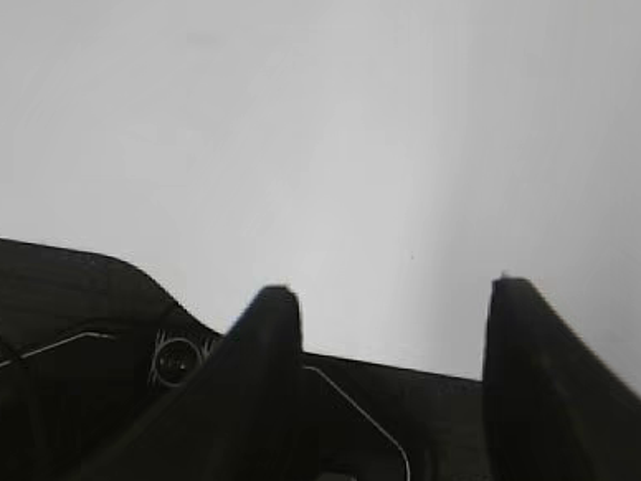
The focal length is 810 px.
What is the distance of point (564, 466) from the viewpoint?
8.0 cm

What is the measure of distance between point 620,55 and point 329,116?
11.3 centimetres

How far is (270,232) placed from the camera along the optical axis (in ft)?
1.032

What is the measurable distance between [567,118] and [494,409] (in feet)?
0.679

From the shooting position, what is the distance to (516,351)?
0.099 metres

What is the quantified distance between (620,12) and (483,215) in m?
0.093

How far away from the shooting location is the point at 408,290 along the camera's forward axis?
11.89 inches

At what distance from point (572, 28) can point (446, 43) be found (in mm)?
48

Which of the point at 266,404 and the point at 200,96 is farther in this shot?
the point at 200,96

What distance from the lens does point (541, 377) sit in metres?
0.091

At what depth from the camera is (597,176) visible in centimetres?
29.0

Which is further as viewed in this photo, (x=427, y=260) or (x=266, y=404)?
(x=427, y=260)

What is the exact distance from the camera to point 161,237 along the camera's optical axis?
32.3 cm

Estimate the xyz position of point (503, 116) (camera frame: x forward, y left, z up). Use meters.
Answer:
(0.299, -0.069, 0.047)

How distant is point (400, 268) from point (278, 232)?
49 mm

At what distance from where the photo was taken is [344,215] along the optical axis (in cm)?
30.9

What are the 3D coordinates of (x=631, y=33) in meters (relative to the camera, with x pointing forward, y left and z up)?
(0.291, -0.117, 0.077)

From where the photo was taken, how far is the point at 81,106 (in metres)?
0.333

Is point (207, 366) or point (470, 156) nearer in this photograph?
point (207, 366)

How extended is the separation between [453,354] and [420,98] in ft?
0.319

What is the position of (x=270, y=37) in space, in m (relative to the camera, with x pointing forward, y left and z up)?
(0.320, 0.020, 0.080)
